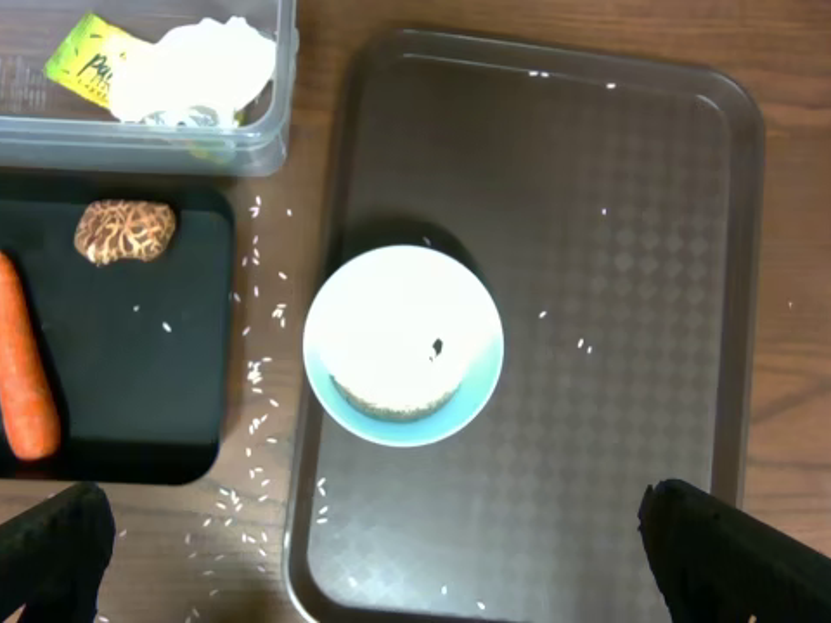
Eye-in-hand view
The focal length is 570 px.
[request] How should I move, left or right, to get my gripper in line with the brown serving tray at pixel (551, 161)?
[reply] Right.
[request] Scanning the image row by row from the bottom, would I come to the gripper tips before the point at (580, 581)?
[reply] No.
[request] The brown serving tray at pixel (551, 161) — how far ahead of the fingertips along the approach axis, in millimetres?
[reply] 333mm.
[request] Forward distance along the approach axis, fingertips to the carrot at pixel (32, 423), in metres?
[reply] 0.207m.
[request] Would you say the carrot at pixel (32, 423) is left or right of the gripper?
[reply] Left.
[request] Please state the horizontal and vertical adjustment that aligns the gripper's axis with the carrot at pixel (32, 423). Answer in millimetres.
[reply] Left by 214mm, then down by 140mm.
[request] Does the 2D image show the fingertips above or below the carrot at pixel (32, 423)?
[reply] Below.
